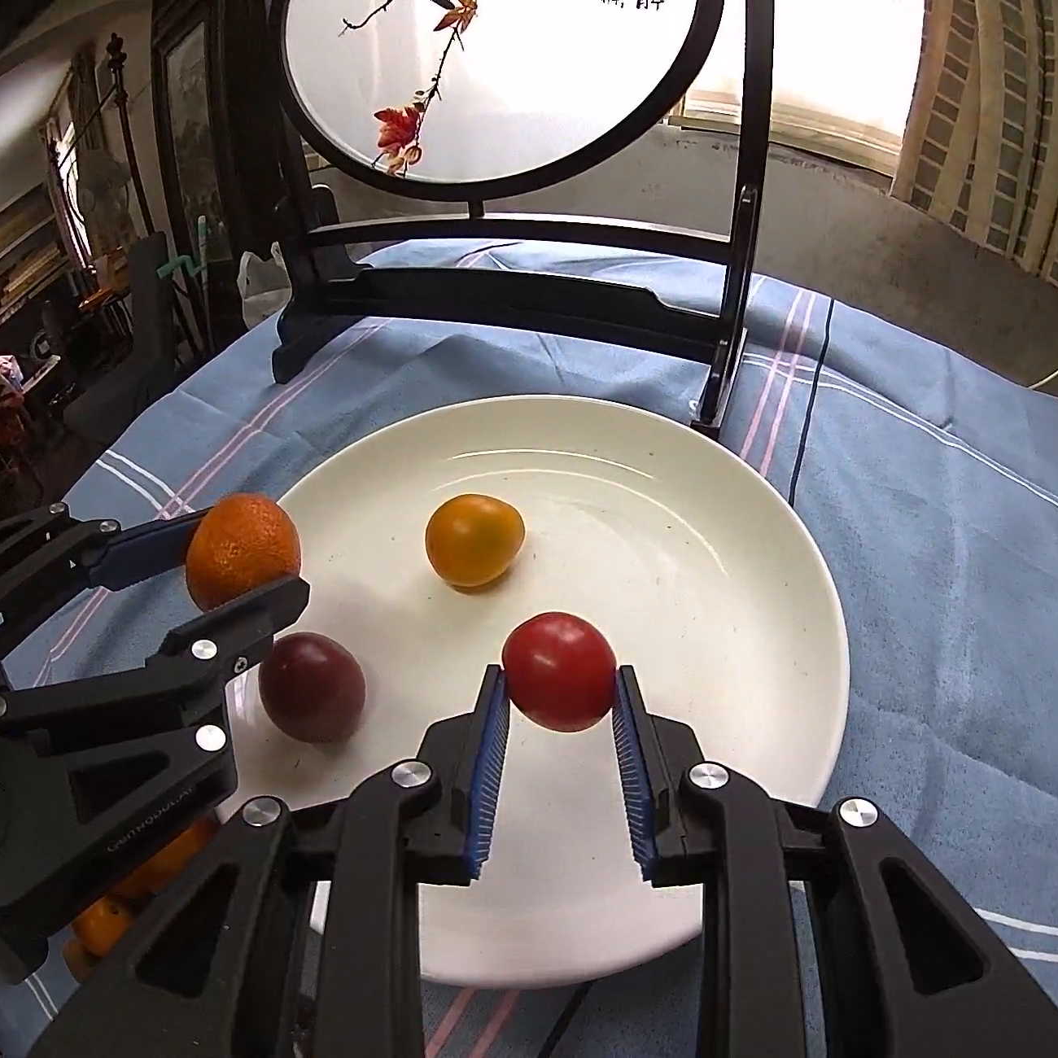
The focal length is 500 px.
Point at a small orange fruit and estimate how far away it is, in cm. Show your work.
Pixel: (475, 539)
Endpoints: (444, 581), (499, 499)
Size in the image = √((499 − 444)² + (581 − 499)²) = 99 px
Actual size ≈ 4.1 cm
Distance = focal length × actual size / size in the image = 500 × 4.1 / 99 = 20.7 cm
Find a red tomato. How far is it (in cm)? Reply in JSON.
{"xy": [559, 672], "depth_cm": 11.3}
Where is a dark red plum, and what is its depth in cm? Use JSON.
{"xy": [312, 686], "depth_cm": 15.1}
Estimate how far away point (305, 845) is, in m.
0.061
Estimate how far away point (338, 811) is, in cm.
7.2
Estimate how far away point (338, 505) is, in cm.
23.1
